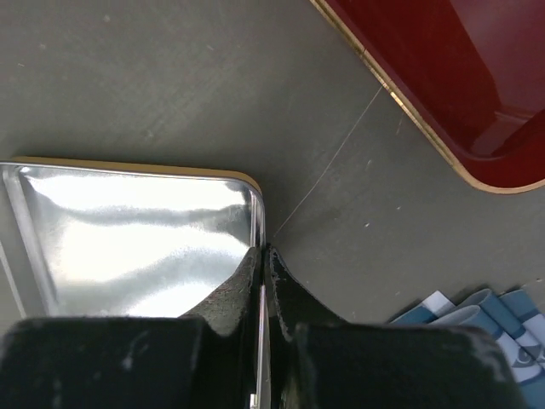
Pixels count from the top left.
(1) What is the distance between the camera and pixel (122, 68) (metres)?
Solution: Approximately 0.130 m.
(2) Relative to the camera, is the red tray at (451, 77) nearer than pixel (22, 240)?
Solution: Yes.
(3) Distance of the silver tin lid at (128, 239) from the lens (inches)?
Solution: Approximately 6.2 in.
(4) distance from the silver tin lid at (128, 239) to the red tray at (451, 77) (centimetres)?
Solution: Approximately 15.7 cm.
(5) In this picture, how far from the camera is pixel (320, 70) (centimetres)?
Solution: Approximately 13.2 cm.
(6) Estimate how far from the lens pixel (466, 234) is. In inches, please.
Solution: Approximately 6.5 in.
